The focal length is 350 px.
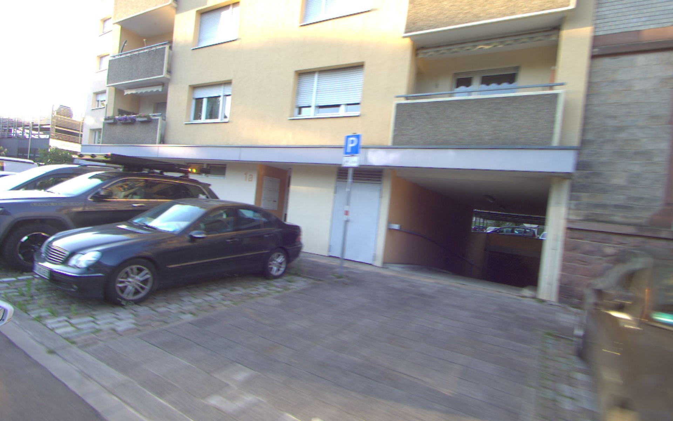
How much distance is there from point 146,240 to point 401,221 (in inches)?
268

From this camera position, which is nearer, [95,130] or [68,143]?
[95,130]

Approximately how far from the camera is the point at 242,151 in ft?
34.9

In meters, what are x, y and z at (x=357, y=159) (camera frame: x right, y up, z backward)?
(0.40, 1.20, -7.16)

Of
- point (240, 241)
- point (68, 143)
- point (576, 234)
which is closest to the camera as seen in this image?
point (240, 241)

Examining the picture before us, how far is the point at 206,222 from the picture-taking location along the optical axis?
643cm

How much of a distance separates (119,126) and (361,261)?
12810 millimetres

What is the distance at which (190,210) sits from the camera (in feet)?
21.9

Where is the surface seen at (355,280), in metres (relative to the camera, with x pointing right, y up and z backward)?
(0.36, -1.21, -7.19)

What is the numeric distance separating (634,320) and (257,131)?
10.7 metres

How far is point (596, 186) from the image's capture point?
6.75 metres

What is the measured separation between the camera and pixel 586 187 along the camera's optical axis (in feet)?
22.4

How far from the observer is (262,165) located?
11.5 m

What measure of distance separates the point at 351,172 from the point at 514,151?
4191mm

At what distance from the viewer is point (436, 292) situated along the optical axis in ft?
22.7

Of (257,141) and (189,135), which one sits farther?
(189,135)

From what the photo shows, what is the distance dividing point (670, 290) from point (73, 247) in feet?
20.8

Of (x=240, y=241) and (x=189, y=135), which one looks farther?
(x=189, y=135)

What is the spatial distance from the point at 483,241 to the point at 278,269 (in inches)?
767

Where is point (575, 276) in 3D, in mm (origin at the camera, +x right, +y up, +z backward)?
(4652, -1072, -6791)

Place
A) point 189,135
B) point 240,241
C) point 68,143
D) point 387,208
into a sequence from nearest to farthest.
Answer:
point 240,241 < point 387,208 < point 189,135 < point 68,143

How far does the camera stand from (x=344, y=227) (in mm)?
9641

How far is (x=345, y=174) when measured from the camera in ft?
31.8
